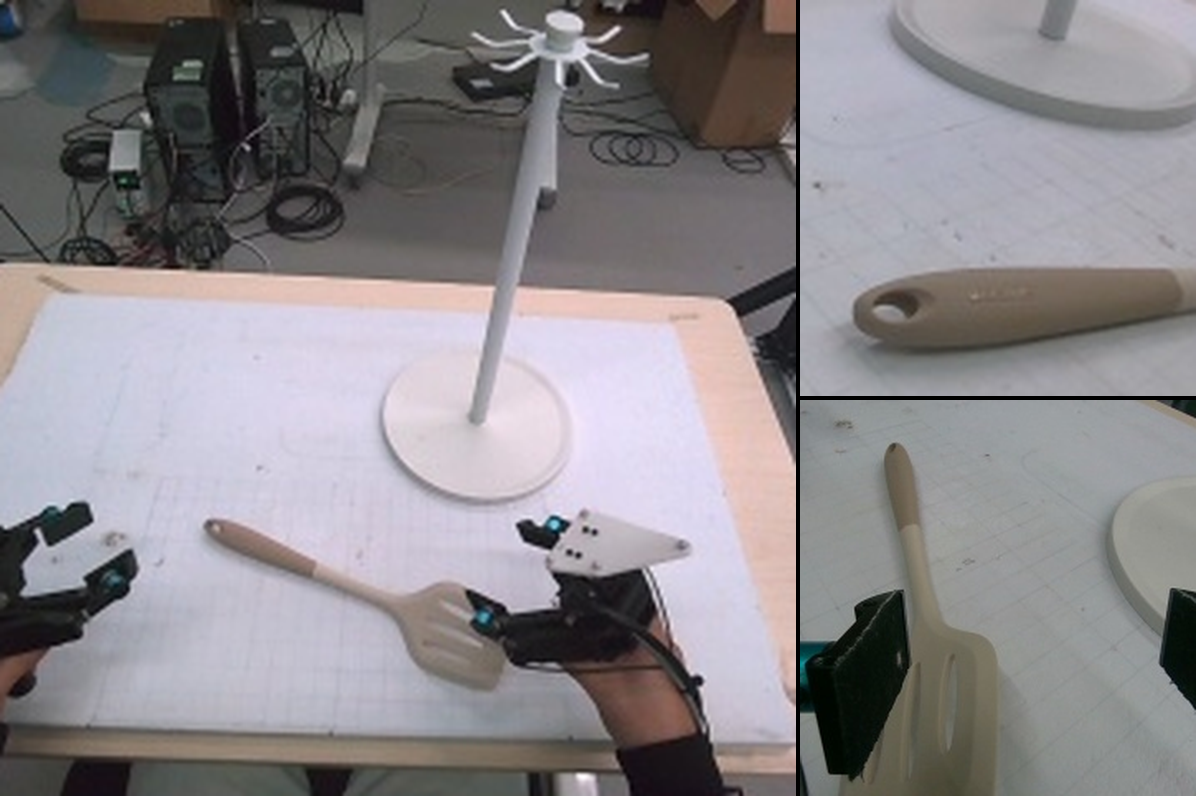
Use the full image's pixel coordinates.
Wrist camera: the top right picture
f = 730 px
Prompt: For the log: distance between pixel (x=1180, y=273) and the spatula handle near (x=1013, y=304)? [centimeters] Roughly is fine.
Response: Best guess: 8 cm.

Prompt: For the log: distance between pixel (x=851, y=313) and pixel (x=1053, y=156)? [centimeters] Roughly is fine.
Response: Best guess: 15 cm.

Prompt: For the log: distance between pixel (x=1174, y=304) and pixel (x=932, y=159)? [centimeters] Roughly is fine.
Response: Best guess: 12 cm.

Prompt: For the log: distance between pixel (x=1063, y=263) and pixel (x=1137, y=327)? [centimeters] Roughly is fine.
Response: Best guess: 4 cm.

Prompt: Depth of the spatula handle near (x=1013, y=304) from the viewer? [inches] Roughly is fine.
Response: Roughly 9 in from the viewpoint.

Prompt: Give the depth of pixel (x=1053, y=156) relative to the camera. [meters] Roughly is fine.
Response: Somewhere near 0.36 m.

